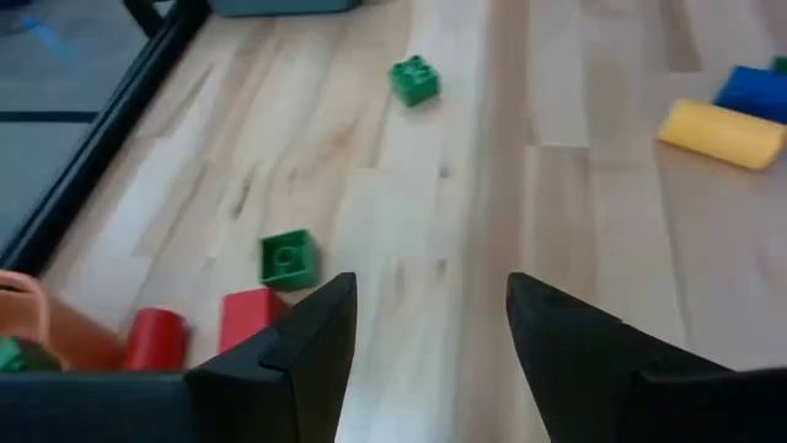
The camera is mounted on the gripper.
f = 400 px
> How far up or down in the gripper frame must the TCP shift to be aligned with the small green plastic brick at (413, 79)? I need it in centimetres. Return JSON. Use signs: + is down.
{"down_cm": -6}
> fingertips to the small green plastic brick at (413, 79), forward component along the gripper's pointing direction only? I need it in centimetres. Return JSON.
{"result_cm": 25}
> Determine if the red block at (252, 308) is positioned left of the end effector. Return JSON.
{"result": true}
> Is the green block at (26, 357) left or right of the robot hand? Return JSON.
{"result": "left"}
> How far in front of the tool tip does the green block at (26, 357) sit along the approach axis, ignoring sideways offset? I need it in centimetres. Return JSON.
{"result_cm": 10}
> In gripper-forward terms, how far away is the red block at (252, 308) from the tips? I need it in centimetres. Return JSON.
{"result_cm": 10}
